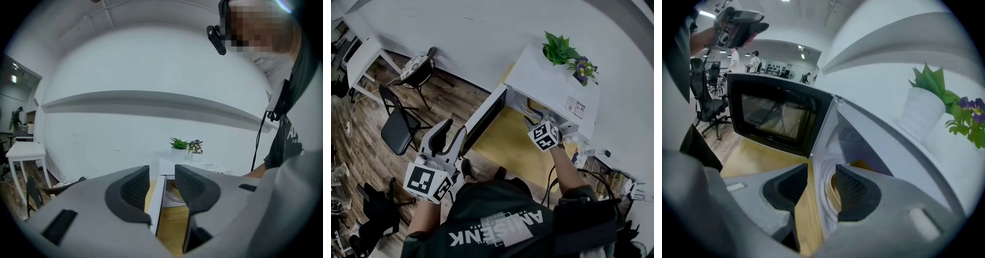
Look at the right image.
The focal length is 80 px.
The camera depth at the spot at pixel (823, 173) is 233 millimeters.
In this image, the depth of the spot at pixel (833, 134) is roughly 243 millimeters.
Between the spot at pixel (830, 86) and the spot at pixel (869, 73), the object deeper in the scene is the spot at pixel (830, 86).
Going straight from the spot at pixel (830, 86) to the spot at pixel (819, 141) covers 1426 millimeters.
In the comparison between the spot at pixel (786, 108) and the spot at pixel (819, 141), the closer to the camera is the spot at pixel (786, 108).
